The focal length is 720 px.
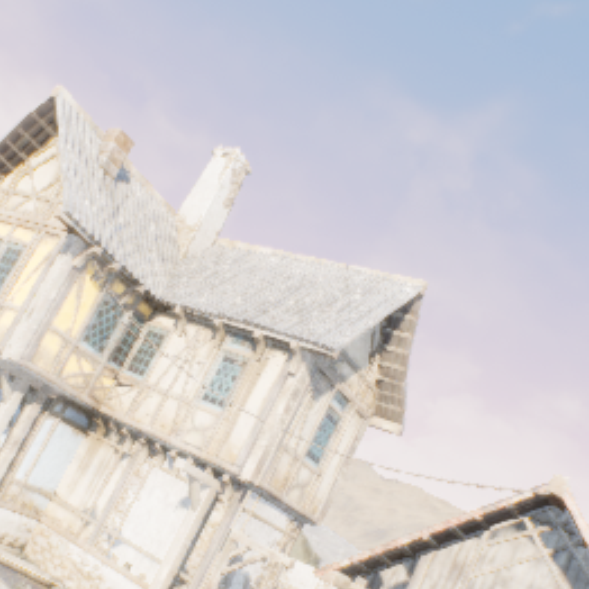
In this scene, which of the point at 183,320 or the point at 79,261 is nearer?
the point at 79,261

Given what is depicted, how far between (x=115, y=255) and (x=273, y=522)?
6965 mm

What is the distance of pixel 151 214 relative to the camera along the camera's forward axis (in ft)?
62.1

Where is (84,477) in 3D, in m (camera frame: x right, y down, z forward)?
(-5.15, 4.48, 16.62)

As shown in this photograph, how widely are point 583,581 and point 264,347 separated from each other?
7.47 metres

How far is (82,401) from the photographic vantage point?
1625 centimetres

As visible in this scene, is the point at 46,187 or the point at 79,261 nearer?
the point at 79,261

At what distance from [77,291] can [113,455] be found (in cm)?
411

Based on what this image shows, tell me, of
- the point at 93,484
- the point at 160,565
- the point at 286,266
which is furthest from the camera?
the point at 286,266

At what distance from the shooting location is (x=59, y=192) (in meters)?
16.2

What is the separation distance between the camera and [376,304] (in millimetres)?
16461

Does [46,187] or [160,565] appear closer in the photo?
[160,565]

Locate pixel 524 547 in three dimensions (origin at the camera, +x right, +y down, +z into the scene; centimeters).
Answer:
(377, 426, 1204)

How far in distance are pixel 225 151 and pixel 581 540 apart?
13.8 metres

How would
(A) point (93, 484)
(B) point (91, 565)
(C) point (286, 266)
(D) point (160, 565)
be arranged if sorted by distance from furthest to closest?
(C) point (286, 266)
(A) point (93, 484)
(B) point (91, 565)
(D) point (160, 565)

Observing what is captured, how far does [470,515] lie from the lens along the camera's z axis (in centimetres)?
1178

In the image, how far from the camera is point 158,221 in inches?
753

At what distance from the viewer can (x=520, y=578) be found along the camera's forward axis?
11817 mm

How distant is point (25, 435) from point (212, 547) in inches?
199

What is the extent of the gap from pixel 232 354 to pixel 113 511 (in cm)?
459

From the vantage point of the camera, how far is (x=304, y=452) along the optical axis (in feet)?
52.2

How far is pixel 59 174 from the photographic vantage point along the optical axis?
54.0ft

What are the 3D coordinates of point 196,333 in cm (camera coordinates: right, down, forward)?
(-235, 98, 1664)
